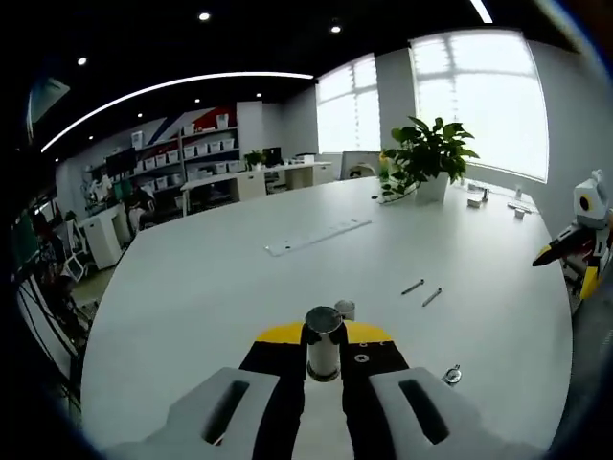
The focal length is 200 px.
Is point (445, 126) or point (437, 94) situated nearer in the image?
point (445, 126)

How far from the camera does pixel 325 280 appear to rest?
13.10 inches

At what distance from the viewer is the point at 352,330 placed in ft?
0.316

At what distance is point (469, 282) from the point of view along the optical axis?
10.98 inches

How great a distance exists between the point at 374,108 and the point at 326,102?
1.378m

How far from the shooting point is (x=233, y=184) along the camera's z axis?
2.926 m

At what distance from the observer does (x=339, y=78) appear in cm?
308.9

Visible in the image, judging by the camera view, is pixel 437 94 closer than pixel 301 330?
No

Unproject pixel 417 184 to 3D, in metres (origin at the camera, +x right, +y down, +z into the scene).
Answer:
(0.391, -0.199, 0.734)

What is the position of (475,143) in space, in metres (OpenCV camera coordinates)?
(1.796, -1.045, 1.653)

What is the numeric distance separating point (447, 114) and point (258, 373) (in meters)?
2.806

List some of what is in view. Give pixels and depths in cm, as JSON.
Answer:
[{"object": "metal pin", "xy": [324, 347], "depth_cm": 10.1}]

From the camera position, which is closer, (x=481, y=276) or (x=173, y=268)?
(x=481, y=276)

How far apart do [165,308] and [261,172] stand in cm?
272.7

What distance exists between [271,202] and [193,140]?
4672 millimetres

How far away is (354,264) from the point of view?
0.373 metres

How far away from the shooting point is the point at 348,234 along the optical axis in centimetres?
50.1

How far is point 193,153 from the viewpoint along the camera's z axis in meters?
3.877
